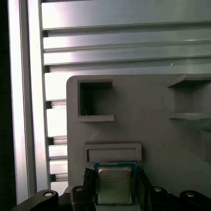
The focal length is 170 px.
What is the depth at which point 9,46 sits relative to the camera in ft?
0.637

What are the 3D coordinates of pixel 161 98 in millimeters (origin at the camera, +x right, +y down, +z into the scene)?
(60, -8, 186)

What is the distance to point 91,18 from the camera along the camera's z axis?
0.641ft

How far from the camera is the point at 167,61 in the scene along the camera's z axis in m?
0.196

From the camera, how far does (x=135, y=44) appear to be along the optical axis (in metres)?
0.196

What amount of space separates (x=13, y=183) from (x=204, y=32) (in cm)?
117.9

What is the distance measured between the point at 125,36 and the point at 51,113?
0.390 feet

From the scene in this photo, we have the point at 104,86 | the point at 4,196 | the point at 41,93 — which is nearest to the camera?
the point at 104,86

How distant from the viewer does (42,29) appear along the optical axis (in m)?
0.195

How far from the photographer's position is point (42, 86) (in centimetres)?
19.2

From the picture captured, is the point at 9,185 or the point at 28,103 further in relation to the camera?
the point at 9,185

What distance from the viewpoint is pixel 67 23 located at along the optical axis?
7.67 inches

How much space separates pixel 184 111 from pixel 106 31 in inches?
4.91

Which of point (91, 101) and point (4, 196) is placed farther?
point (4, 196)

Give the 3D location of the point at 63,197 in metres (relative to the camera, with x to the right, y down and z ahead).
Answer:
(-0.026, 0.056, 0.105)

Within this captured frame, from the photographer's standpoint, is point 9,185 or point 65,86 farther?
point 9,185

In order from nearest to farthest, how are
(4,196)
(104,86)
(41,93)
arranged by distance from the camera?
(104,86)
(41,93)
(4,196)

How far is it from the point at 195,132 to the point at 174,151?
31mm

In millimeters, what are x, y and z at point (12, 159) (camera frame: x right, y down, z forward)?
(-555, 320, 1019)

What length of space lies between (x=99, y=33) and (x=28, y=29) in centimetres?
8.0

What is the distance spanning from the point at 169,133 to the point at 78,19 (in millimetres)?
161

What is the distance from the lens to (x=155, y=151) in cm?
18.3

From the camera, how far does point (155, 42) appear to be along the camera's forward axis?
0.196 metres
